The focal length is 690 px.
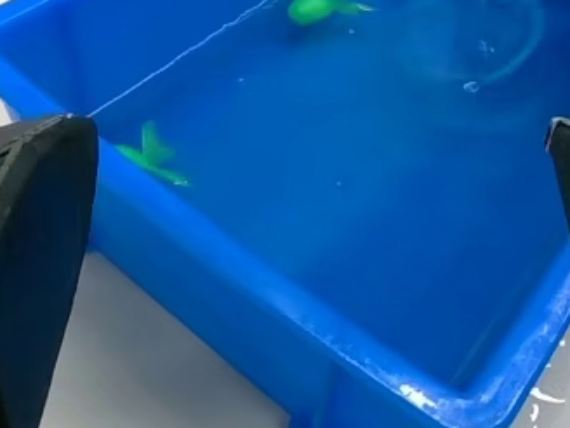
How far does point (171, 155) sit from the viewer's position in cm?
27.2

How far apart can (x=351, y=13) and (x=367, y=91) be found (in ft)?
0.204

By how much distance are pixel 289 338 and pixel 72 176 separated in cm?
10.4

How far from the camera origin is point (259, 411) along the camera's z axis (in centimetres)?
22.0

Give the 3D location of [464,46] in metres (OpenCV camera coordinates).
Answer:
(0.090, -0.084, 0.337)

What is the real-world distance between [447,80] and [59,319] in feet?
0.881

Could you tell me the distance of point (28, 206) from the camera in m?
0.069

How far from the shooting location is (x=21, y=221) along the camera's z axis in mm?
67

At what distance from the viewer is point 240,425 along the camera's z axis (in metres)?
0.217

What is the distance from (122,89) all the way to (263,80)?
0.066 m

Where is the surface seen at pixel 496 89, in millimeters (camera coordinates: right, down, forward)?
(98, -58, 315)

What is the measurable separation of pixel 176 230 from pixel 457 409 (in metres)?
0.078

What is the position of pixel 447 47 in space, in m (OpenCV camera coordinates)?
(0.080, -0.083, 0.336)

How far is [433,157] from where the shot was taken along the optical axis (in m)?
0.283

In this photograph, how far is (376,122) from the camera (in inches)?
11.59

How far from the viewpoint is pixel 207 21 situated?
29.3 cm

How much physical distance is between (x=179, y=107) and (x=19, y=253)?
9.04 inches

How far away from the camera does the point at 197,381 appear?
225mm
